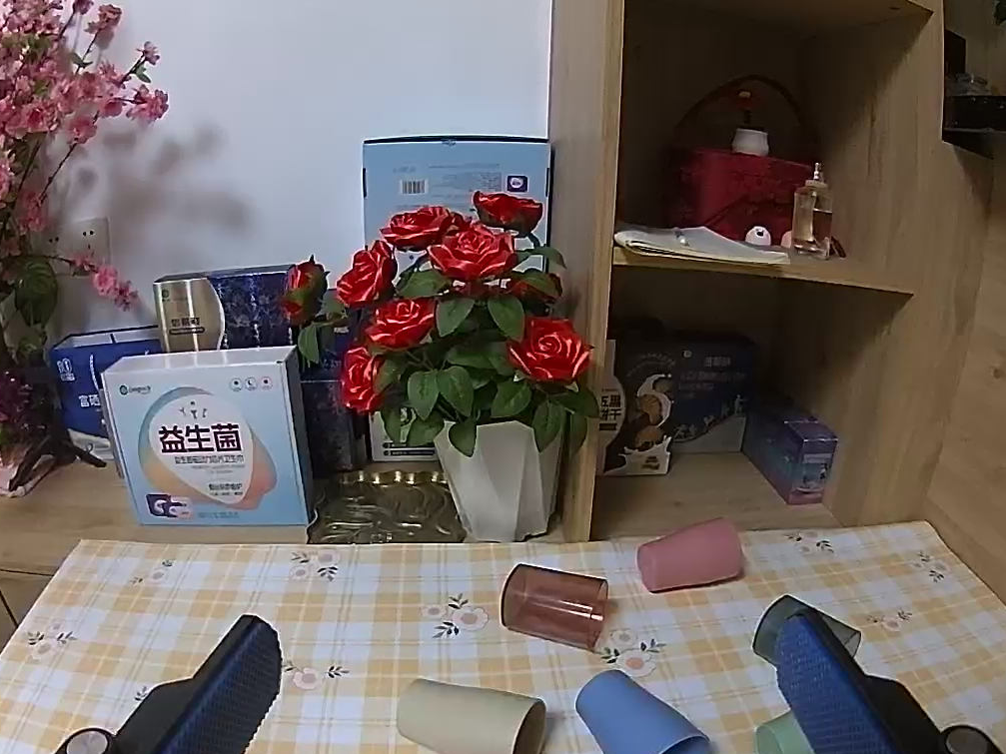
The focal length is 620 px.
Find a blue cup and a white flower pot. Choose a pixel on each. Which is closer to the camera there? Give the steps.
Blue cup: at (653, 747), depth ≈ 39.5 cm
White flower pot: at (503, 490), depth ≈ 73.2 cm
Comparison: 39.5 < 73.2
Closer to the camera: blue cup
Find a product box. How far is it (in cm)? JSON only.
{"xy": [209, 431], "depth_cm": 73.1}
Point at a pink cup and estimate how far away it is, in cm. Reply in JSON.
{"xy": [703, 553], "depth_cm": 65.0}
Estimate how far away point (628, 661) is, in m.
0.57
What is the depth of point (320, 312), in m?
0.69
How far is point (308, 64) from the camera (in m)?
0.80
